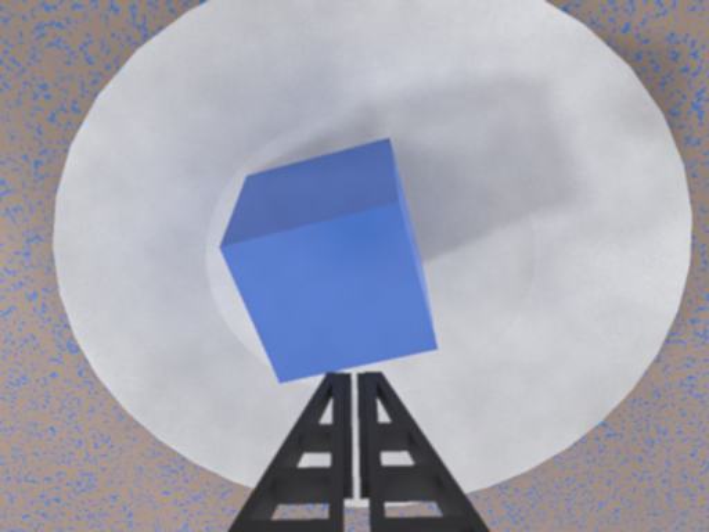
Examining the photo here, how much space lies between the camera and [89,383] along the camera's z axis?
0.820 ft

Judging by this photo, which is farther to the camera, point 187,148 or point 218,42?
point 187,148

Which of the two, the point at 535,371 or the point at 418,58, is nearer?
the point at 418,58

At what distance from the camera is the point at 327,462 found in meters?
0.250

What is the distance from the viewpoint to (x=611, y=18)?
18.0 centimetres

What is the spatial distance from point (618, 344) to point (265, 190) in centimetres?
13.2

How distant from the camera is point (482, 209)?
0.678 ft

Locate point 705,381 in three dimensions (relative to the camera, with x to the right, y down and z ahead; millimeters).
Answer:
(140, 46, 250)

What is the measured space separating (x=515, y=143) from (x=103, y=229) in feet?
0.427

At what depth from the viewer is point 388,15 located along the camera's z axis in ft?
0.536

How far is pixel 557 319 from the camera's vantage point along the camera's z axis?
0.733 ft

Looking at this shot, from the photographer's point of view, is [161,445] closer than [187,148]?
No

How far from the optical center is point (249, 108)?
0.604 ft

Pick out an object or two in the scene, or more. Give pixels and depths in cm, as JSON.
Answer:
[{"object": "cube", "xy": [330, 263], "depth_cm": 16.2}, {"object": "plate", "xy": [489, 193], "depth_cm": 20.3}]

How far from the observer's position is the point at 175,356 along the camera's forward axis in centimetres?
22.7

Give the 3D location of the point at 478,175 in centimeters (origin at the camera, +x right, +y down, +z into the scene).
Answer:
(4.0, -2.9, 20.0)

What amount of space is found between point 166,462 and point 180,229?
4.75 inches

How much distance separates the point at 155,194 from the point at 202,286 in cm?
4.0
